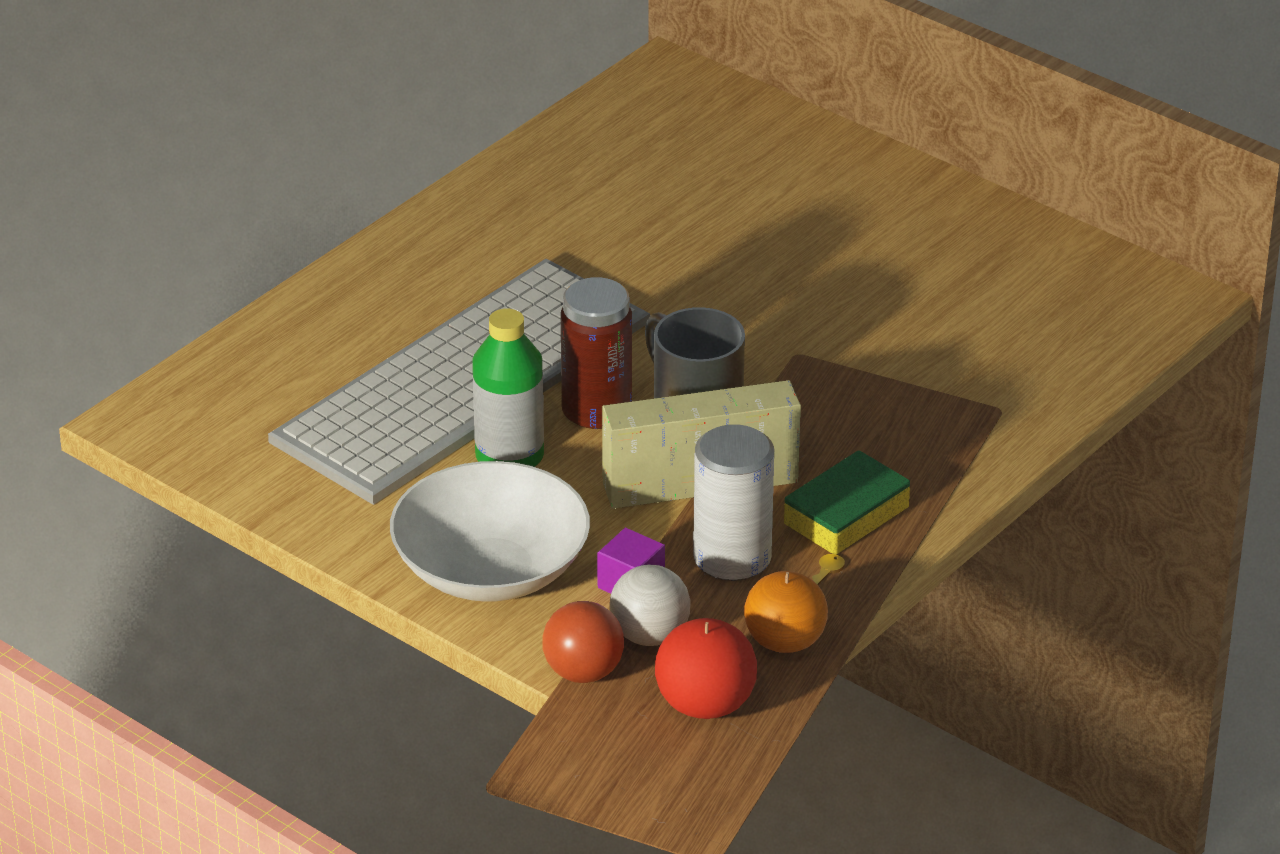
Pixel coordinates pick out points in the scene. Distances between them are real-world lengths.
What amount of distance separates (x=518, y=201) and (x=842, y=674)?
80.4 centimetres

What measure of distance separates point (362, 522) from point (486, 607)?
157mm

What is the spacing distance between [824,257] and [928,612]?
23.79 inches

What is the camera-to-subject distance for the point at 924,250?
12.062 ft

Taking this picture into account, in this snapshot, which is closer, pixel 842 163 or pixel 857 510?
pixel 857 510

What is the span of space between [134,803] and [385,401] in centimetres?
60.6

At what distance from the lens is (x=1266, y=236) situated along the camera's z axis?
3.574 metres

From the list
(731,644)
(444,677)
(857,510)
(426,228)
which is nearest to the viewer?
(731,644)

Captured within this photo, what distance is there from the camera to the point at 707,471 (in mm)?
3227

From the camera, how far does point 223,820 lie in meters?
2.892

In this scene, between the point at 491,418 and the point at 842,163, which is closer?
the point at 491,418

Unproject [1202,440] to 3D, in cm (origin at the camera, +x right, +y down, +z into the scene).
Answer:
(54.0, 1.3, 375.3)

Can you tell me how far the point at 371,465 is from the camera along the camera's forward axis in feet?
11.142

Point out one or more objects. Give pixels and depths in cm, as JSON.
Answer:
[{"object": "bowl", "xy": [489, 529], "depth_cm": 334.1}, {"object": "ball", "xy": [583, 641], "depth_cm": 314.7}]

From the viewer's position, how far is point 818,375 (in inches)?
138.57

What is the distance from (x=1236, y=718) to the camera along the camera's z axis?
4.232m

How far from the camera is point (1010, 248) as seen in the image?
3.679 meters

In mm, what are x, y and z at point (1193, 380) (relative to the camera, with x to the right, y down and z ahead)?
(527, -44, 3722)
